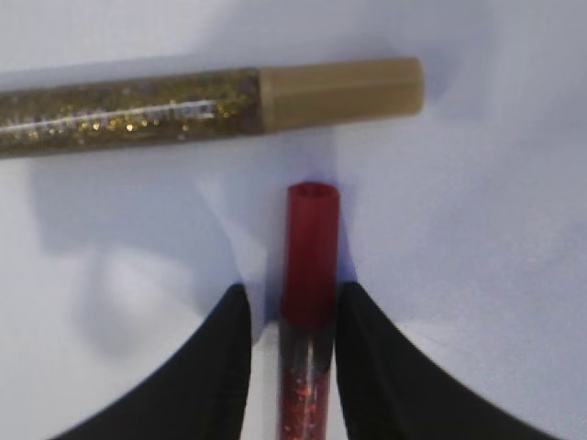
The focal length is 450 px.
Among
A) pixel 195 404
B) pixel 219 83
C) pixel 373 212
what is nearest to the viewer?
pixel 195 404

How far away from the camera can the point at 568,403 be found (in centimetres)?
13.3

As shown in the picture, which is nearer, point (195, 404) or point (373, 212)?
point (195, 404)

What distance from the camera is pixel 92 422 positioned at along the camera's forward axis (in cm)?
6.4

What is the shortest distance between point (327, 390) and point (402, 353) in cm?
4.3

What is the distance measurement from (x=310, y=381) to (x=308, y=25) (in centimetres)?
8.5

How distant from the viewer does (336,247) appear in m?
0.106

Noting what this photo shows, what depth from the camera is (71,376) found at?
0.427 feet

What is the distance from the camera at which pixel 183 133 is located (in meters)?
0.092

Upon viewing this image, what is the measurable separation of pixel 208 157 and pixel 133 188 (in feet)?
0.067

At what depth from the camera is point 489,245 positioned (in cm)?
11.4

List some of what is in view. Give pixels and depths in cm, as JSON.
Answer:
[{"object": "red glitter glue pen", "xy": [309, 266], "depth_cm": 10.4}]

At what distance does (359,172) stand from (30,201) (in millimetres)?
80

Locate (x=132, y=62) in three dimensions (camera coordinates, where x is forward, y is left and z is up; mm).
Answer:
(98, 35, 30)

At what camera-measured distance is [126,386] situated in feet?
0.431

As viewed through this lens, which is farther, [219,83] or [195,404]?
[219,83]

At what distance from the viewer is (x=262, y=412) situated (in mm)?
135

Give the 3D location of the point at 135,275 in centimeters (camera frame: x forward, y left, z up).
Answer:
(11.8, 4.2, -1.9)
